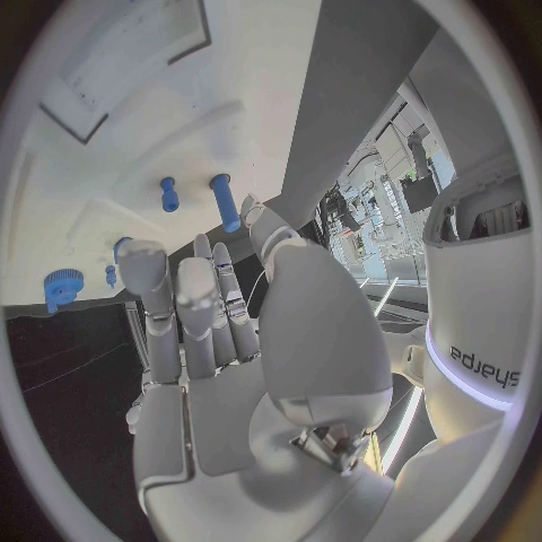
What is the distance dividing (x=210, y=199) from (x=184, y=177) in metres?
0.050

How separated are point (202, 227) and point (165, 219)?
0.233ft

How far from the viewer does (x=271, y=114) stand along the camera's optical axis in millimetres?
96

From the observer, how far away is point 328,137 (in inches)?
5.93

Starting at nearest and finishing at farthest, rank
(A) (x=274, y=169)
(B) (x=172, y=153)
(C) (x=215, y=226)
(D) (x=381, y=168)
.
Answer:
(B) (x=172, y=153) → (A) (x=274, y=169) → (C) (x=215, y=226) → (D) (x=381, y=168)

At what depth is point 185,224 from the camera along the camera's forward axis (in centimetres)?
17.4

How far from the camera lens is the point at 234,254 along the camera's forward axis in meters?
0.479

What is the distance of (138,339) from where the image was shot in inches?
25.23

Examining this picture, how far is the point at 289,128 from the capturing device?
117 millimetres

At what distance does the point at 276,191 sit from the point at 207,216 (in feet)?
0.359

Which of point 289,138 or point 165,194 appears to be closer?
point 165,194

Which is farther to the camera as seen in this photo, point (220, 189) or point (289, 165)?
point (289, 165)

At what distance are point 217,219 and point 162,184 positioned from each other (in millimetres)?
118

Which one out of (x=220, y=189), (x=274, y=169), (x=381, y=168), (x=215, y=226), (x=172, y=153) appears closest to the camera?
(x=172, y=153)

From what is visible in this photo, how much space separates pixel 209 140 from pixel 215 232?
17.3 cm

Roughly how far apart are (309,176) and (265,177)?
0.098 metres

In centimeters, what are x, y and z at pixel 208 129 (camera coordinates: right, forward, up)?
(-3.9, 8.2, 7.7)

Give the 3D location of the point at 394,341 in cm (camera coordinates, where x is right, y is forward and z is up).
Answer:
(35.6, 31.3, -15.7)

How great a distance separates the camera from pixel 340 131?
0.147 m

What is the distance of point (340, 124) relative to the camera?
0.445 ft

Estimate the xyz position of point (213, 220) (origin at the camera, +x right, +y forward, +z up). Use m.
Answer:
(-0.076, 0.210, 0.058)

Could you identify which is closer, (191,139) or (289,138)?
(191,139)

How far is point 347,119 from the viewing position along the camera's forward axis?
0.129 metres
